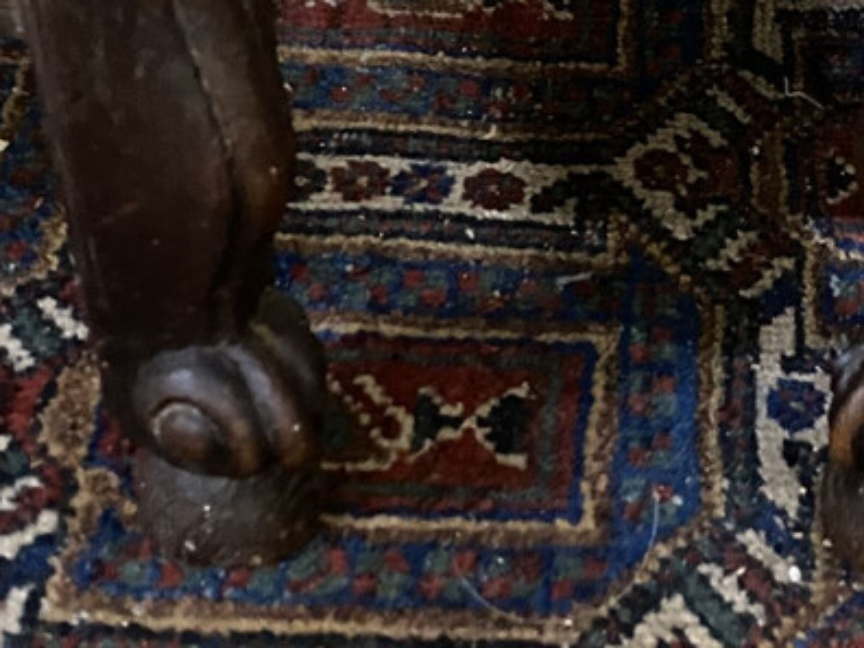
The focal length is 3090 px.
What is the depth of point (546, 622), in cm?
97.2
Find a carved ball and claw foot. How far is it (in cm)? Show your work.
Pixel: (232, 441)
Edges: (201, 564), (269, 293)
Span in the image = √((269 − 201)² + (564 − 293)²) = 279 px
Actual span ≈ 8.6 cm
Depth = focal length × actual span / span in the image = 3090 × 8.6 / 279 = 95.2 cm
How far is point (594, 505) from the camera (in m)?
1.00
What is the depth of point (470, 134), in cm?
113.3
